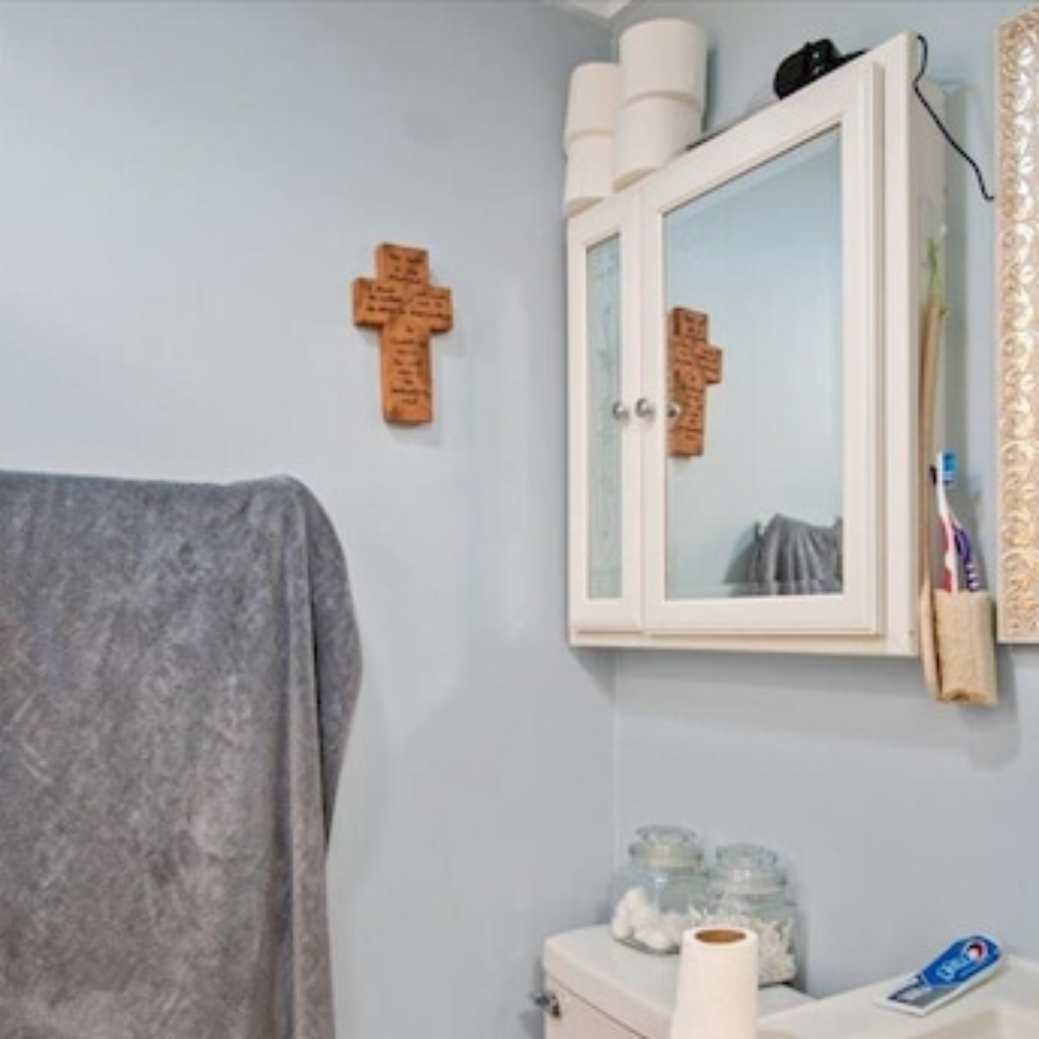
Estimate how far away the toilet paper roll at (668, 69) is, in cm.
141.5
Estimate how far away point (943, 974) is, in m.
1.065
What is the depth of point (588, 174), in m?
1.513
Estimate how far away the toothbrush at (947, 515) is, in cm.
110.2
